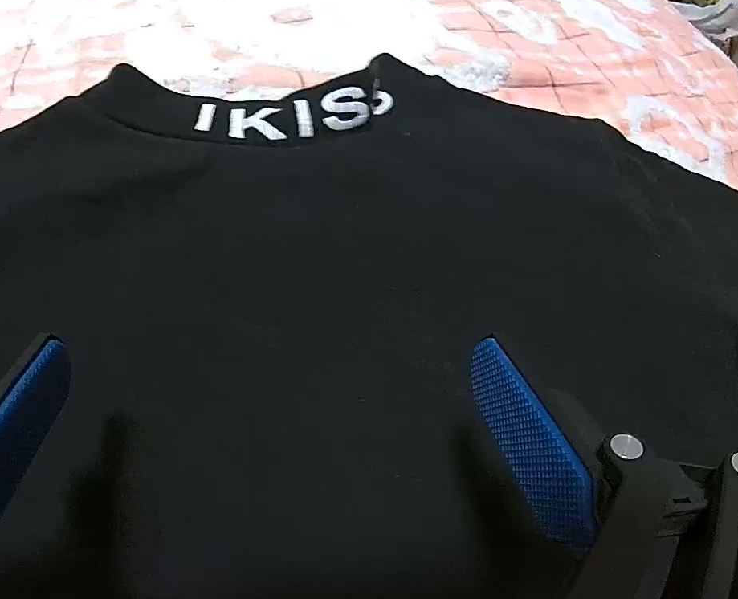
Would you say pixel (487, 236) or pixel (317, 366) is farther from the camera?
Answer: pixel (487, 236)
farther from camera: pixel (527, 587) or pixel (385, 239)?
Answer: pixel (385, 239)
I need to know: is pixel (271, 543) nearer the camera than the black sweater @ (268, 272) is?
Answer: yes
